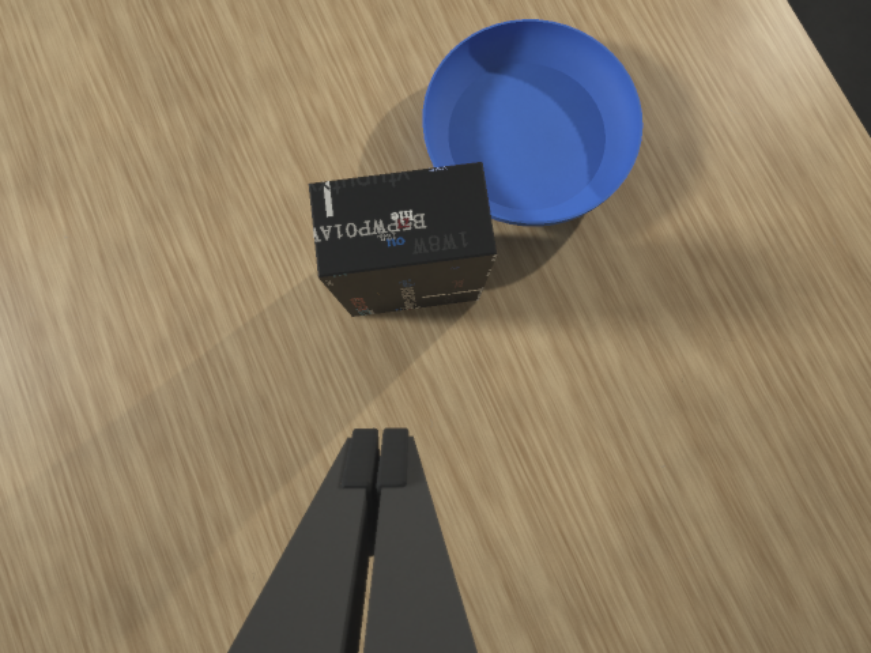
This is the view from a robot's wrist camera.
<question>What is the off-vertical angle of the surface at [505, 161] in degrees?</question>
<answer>90</answer>
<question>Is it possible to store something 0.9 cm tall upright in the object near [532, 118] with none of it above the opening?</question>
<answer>Yes.</answer>
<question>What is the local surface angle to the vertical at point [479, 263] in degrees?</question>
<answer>0</answer>
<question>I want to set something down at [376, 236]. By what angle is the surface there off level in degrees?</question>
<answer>0</answer>
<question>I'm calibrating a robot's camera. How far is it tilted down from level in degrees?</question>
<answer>81</answer>
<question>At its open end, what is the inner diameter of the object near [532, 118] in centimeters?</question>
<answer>11.2</answer>
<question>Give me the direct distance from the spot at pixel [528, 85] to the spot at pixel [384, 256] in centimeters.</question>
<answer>16.5</answer>
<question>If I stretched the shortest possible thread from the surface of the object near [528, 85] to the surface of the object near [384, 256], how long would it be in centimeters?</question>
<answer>0.7</answer>
